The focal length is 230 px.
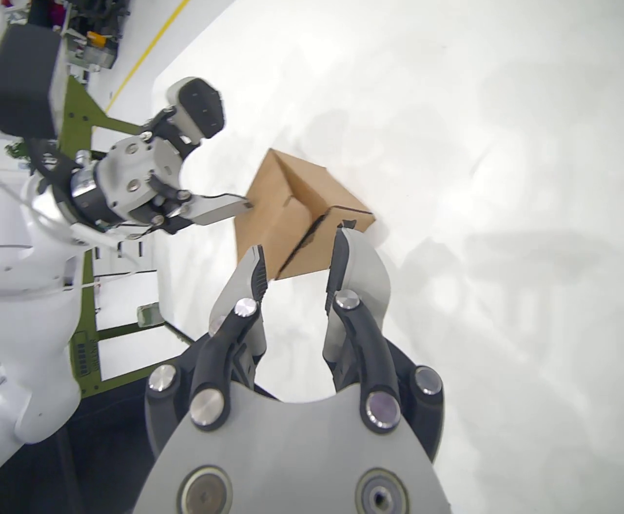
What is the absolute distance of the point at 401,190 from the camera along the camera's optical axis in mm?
204

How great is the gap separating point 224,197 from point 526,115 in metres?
0.224

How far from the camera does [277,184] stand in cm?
16.3

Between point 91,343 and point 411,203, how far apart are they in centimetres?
72.1

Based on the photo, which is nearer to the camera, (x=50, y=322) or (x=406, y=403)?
(x=406, y=403)

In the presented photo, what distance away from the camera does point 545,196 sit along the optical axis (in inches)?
5.57

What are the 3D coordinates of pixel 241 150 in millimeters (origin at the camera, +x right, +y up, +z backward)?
(-88, 145, -347)

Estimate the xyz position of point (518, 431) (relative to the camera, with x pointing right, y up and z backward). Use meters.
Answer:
(0.168, -0.140, -0.155)

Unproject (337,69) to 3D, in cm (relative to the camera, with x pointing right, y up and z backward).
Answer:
(3.9, 18.6, -23.5)

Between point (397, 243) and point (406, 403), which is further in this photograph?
point (397, 243)

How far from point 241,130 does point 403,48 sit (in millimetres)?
236

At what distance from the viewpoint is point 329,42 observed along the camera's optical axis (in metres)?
0.237

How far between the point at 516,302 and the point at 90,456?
91.4cm

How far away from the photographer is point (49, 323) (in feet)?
0.857

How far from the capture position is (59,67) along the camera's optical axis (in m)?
0.133

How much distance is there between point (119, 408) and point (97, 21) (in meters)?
5.003

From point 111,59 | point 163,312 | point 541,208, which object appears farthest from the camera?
point 111,59

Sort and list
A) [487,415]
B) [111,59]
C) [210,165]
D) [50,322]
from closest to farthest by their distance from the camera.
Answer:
[487,415], [50,322], [210,165], [111,59]

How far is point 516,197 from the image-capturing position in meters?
0.152

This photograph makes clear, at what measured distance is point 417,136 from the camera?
192mm

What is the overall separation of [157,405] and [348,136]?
0.813ft

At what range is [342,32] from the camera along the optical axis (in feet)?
0.744

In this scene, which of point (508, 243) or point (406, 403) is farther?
point (508, 243)
